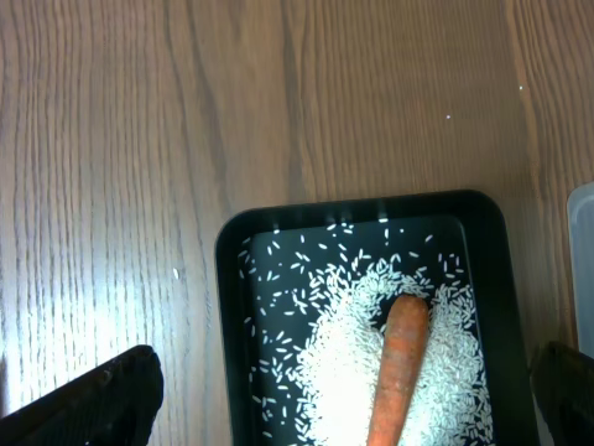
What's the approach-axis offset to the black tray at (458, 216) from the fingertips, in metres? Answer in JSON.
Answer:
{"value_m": 0.201}
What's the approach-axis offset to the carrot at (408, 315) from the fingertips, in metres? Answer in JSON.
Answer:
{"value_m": 0.140}
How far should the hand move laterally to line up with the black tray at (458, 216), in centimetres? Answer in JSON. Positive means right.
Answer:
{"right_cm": 8.5}
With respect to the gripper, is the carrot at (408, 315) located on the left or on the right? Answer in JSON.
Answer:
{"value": "right"}
